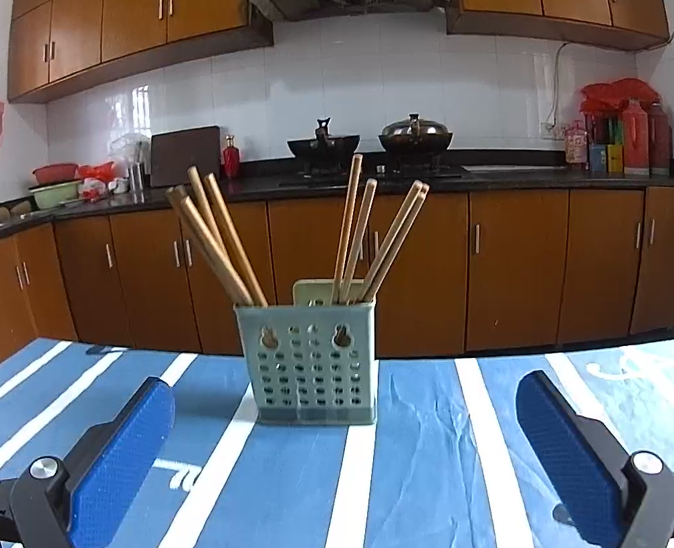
Question: How far off is the spot at column 181, row 49 from whoever took this picture?
Answer: ~1.66 m.

Question: Depth reading at the spot at column 231, row 123?
Answer: ~1.99 m.

Question: In three-dimensional space, how far apart are the spot at column 346, row 295 and the spot at column 123, row 114?
Answer: ~2.29 m.

Question: Compute the depth of the spot at column 107, row 463 in camera coordinates.
Answer: ~0.08 m.

Question: Guess how far the spot at column 346, row 295 is from the lens.
Answer: ~0.36 m.

Question: Which one is deeper in the image, the spot at column 529, row 202 or the spot at column 123, row 114?
Answer: The spot at column 123, row 114.

